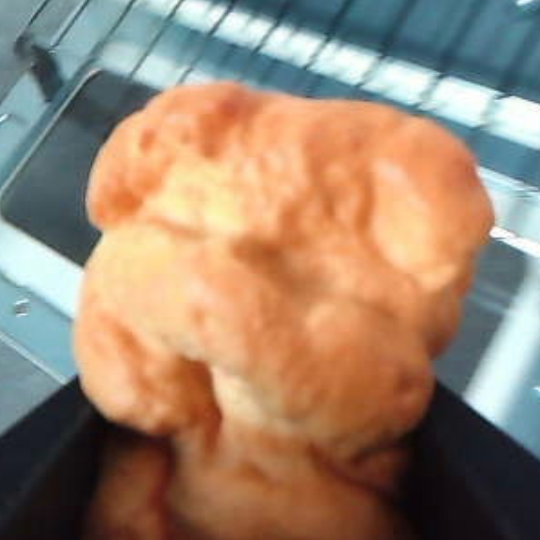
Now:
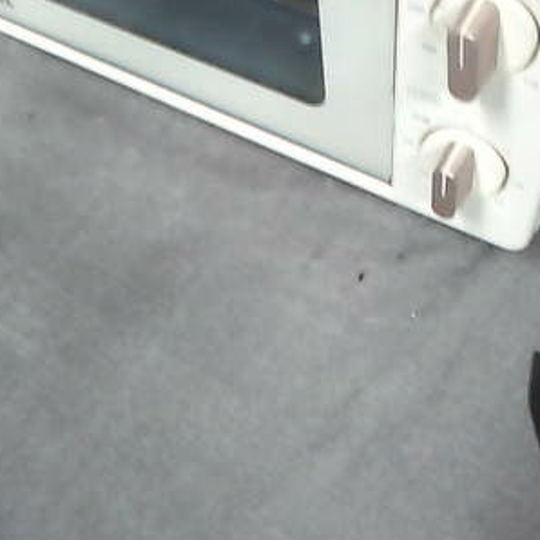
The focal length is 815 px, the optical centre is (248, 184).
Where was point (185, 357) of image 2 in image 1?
hidden
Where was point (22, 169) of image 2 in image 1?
hidden
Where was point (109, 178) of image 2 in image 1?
hidden
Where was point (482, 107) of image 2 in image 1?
out of view
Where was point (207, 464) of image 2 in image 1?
out of view
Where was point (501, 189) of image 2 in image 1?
out of view
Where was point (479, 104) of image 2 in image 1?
out of view
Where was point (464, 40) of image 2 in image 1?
out of view
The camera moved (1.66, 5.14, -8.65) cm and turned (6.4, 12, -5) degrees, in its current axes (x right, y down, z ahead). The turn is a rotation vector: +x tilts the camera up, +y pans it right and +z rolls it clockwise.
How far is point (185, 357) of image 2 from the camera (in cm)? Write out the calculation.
Match in image 1: hidden, so can't triangulate
Depth ~ 38.5 cm
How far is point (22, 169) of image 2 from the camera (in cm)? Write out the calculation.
Match in image 1: hidden, so can't triangulate
Depth ~ 46.2 cm
